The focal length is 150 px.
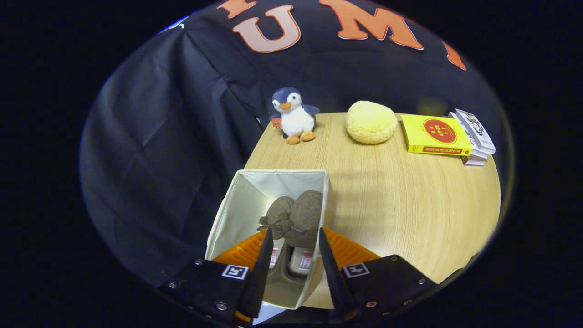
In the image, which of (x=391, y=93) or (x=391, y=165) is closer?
(x=391, y=165)

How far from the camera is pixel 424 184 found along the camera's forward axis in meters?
0.303

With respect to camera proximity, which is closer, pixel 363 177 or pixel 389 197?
pixel 389 197

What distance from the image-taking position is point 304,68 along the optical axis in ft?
1.699

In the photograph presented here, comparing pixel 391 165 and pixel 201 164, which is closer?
pixel 391 165

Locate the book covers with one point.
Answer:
(437,134)

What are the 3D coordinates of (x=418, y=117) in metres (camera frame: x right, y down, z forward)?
(0.446, -0.221, 0.381)

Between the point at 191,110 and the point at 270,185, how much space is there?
28.93 inches

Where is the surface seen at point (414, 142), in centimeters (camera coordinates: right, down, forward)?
(35.5, -9.5, 34.5)

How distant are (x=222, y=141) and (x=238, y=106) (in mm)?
260

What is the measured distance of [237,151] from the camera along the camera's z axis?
2.963ft

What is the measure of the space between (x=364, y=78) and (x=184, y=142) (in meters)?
0.905

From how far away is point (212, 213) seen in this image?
29.47 inches

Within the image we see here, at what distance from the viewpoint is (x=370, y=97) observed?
0.531 metres

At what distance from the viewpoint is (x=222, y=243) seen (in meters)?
0.238

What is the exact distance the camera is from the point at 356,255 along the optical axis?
0.087 m

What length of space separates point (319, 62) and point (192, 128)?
0.729 metres

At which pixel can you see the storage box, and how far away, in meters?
(237, 214), 0.283 meters

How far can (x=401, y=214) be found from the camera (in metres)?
0.290
